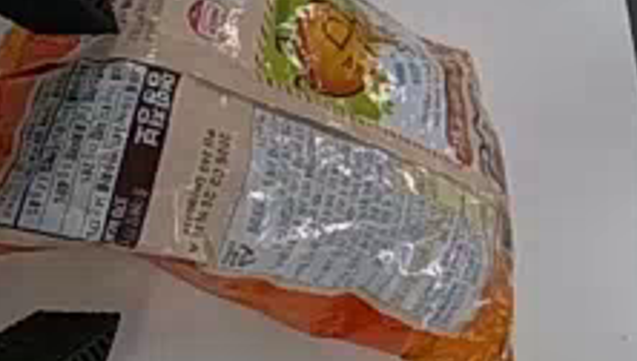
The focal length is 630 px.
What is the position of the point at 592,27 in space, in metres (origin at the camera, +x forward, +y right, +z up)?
(0.476, 0.213, 0.119)

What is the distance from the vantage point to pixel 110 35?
18.5 centimetres

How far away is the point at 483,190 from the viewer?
0.818 ft

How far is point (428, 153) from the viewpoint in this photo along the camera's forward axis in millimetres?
233

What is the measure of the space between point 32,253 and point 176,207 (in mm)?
64

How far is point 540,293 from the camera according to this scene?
1.114 ft

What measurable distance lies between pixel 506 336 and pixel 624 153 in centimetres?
24.2

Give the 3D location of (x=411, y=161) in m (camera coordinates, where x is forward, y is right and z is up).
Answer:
(0.225, 0.034, 0.007)

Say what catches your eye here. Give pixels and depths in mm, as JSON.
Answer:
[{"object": "snack bag", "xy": [331, 173], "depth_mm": 204}]

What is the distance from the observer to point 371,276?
0.219 metres

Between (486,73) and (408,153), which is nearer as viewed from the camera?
(408,153)

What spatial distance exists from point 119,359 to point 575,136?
324mm

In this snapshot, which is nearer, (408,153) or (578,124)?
(408,153)

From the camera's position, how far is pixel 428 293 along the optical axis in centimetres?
22.9

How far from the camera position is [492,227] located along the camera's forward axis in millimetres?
248

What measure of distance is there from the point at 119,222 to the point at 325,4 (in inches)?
4.34

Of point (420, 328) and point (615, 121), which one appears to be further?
point (615, 121)

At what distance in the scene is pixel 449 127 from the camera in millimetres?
247
